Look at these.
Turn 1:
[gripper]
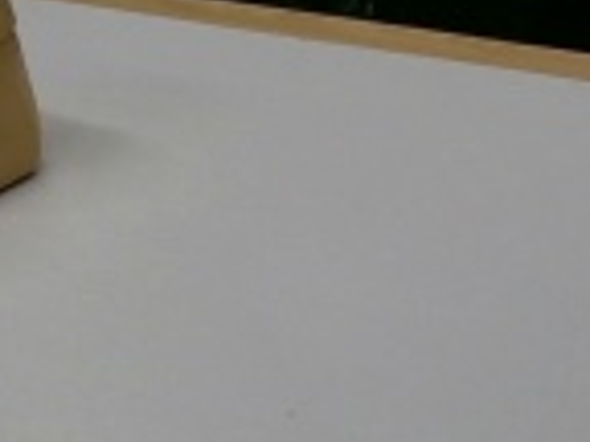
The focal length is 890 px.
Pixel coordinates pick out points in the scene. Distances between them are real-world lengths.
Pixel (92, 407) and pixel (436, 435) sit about 4 inches from each other.
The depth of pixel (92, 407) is 9 inches.
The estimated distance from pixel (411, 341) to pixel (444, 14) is 69 inches.
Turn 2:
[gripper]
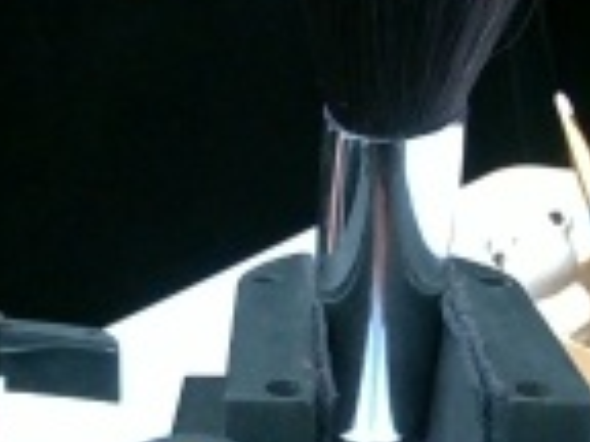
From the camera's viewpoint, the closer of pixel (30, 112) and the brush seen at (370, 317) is the brush seen at (370, 317).
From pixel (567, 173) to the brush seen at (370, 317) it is 23 inches.
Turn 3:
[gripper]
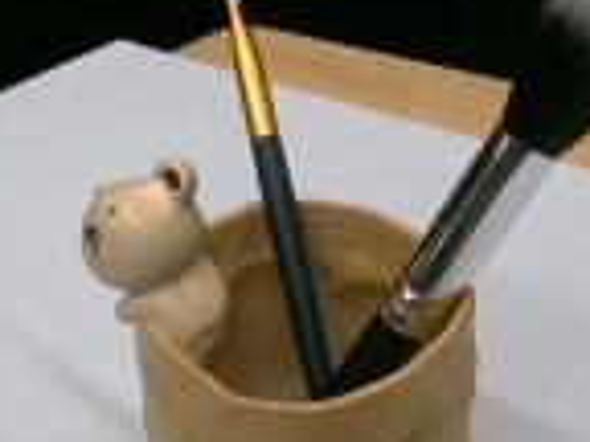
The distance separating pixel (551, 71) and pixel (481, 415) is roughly 5 inches.
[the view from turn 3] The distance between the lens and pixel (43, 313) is 13 inches.
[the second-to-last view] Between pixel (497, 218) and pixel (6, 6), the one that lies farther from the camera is pixel (6, 6).
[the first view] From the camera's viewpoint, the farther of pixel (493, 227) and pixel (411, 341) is pixel (493, 227).
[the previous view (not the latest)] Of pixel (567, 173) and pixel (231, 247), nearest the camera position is pixel (567, 173).
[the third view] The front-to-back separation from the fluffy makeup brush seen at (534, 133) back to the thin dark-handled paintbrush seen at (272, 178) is 2 inches.
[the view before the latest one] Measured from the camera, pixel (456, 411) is 3 inches away.
